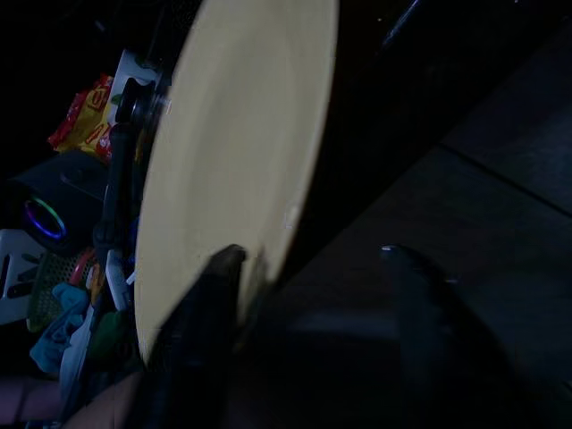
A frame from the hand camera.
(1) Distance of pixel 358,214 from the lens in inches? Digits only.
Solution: 7.4
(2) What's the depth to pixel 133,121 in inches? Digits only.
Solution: 15.2
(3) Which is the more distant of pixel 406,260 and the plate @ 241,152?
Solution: plate @ 241,152
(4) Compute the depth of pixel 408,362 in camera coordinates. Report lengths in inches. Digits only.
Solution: 3.1
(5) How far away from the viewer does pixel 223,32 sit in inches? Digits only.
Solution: 8.8
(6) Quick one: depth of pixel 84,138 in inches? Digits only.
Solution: 22.3
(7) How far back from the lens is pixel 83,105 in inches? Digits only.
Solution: 21.8
